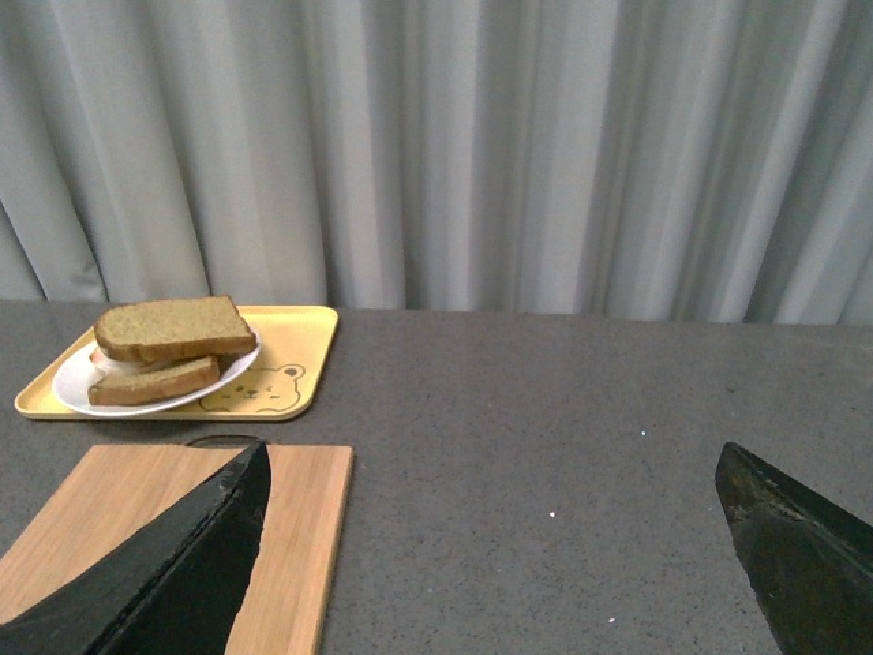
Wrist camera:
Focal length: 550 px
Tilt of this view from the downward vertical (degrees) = 61 deg
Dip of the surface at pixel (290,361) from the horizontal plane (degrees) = 1 deg
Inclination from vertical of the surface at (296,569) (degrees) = 86 deg
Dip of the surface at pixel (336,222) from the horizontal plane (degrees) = 88 deg
